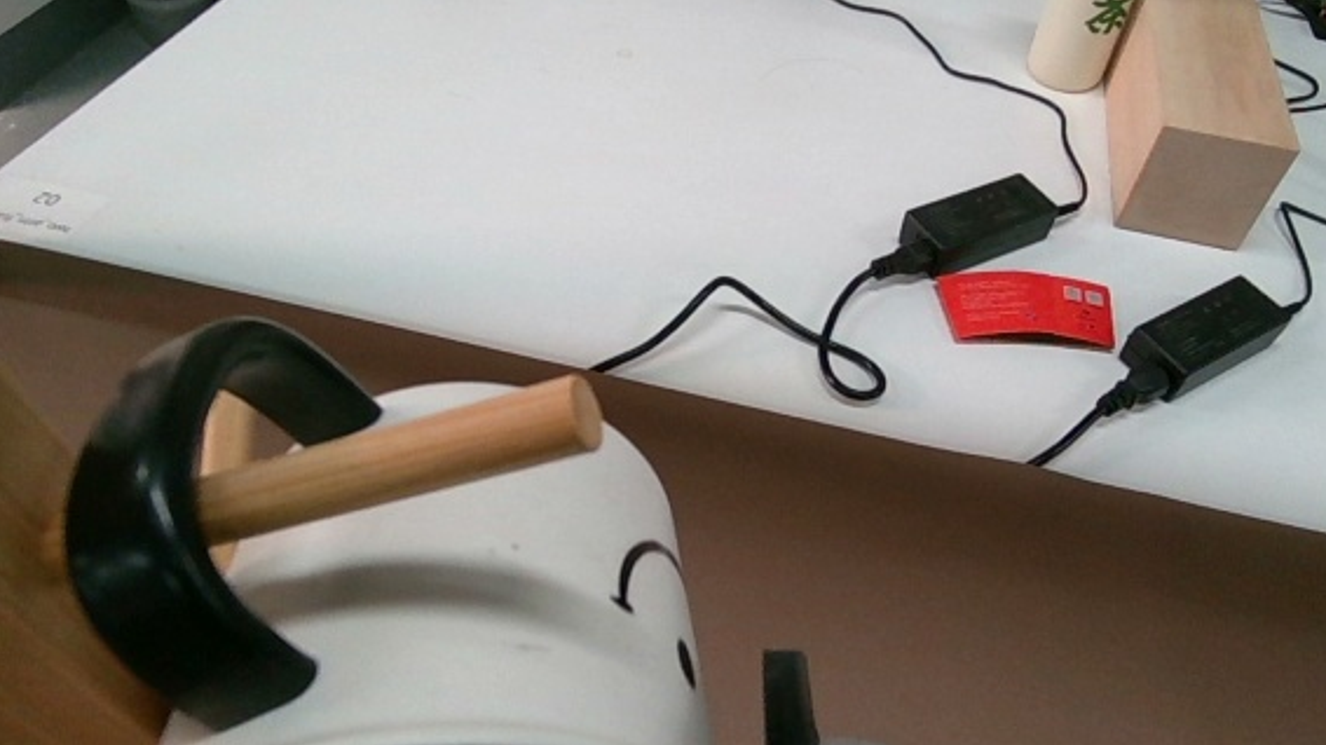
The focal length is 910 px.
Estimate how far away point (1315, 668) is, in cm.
45.1
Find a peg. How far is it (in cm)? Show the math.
Position in the image: (397, 465)
Edges: (201, 513), (599, 406)
Apparent size = sqrt((599 - 201)**2 + (513 - 406)**2) = 412 px
True size ~ 5.4 cm
Depth = focal length * true size / apparent size = 910 * 5.4 / 412 = 11.9 cm
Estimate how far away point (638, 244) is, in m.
0.62
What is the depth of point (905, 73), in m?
0.78
